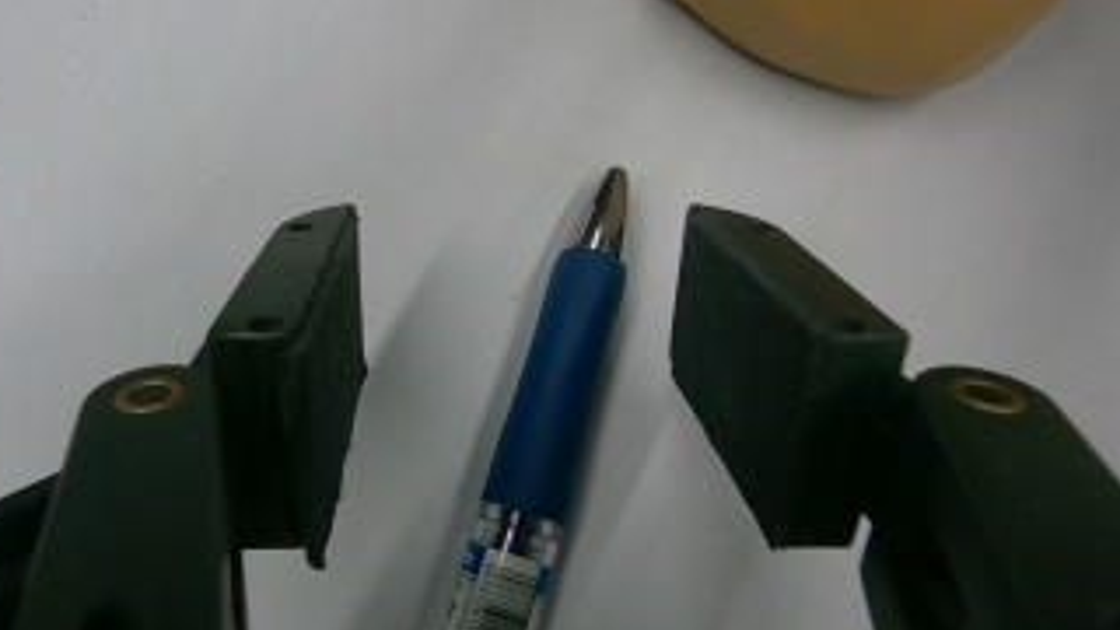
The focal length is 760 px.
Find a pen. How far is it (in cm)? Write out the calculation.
Pixel: (505, 586)
Endpoints: (500, 438), (581, 459)
Size in the image = sqrt((581 - 500)**2 + (459 - 438)**2) = 84 px
Actual size ~ 1.1 cm
Distance = focal length * actual size / size in the image = 760 * 1.1 / 84 = 10.0 cm
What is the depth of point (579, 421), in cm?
10.5
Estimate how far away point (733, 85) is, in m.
0.132
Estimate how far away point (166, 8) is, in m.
0.137
